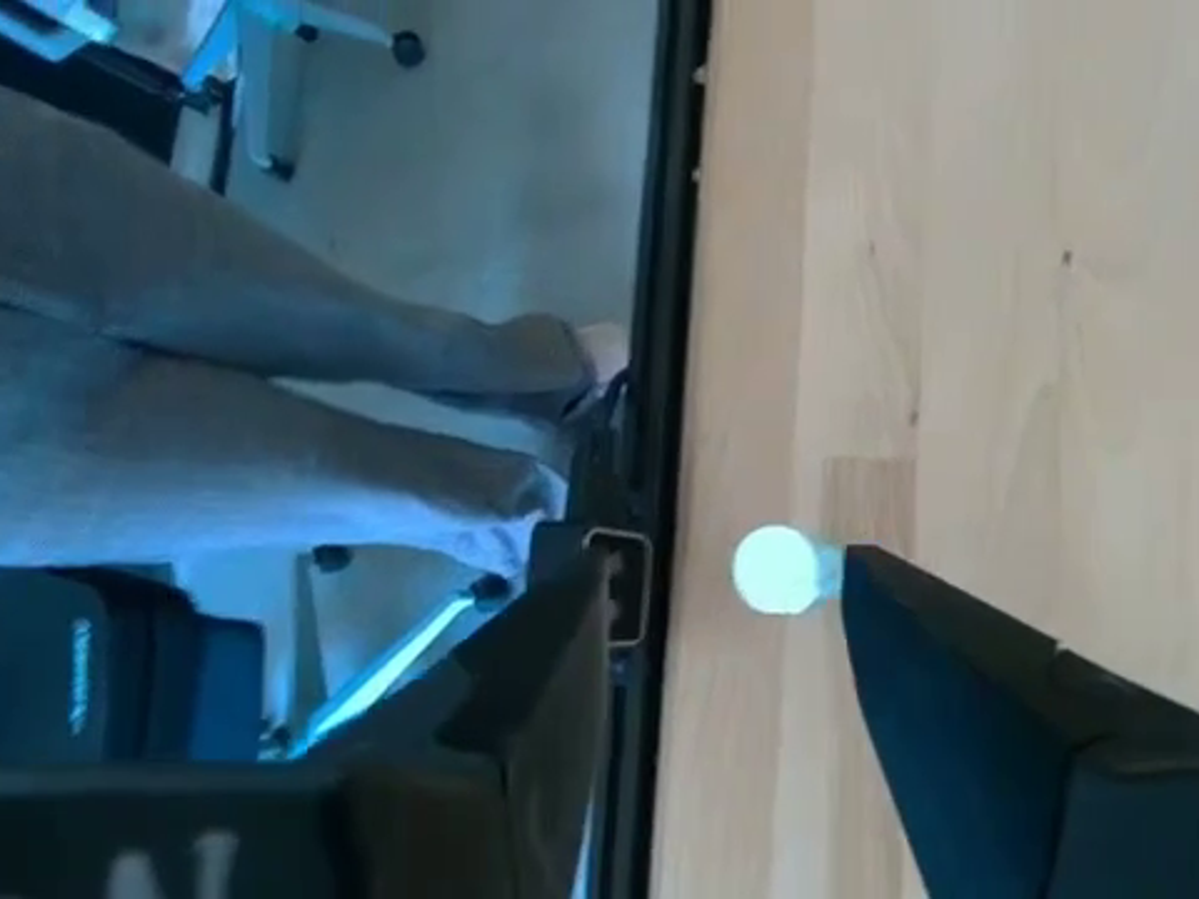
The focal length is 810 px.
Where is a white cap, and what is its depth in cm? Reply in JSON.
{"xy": [780, 573], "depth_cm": 25.0}
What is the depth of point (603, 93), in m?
1.42
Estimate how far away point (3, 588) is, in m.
0.91
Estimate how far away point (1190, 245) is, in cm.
26.5
